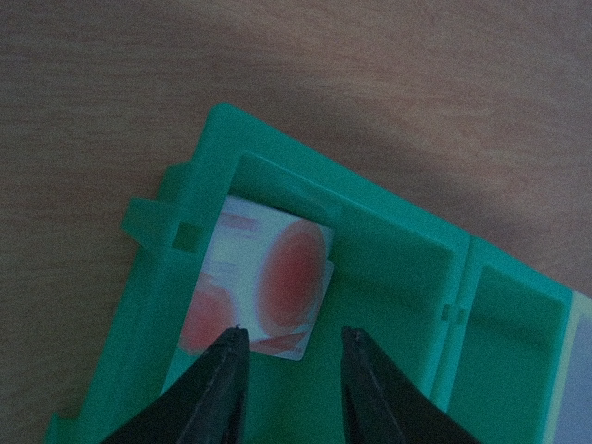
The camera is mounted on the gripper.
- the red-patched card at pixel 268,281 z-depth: 17.0 cm
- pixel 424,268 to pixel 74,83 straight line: 15.9 cm
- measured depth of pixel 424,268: 15.4 cm
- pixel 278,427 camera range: 19.7 cm
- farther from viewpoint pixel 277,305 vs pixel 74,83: pixel 277,305
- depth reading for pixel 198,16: 16.2 cm
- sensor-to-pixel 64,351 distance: 14.3 cm
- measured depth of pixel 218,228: 15.4 cm
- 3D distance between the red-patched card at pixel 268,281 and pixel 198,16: 12.5 cm
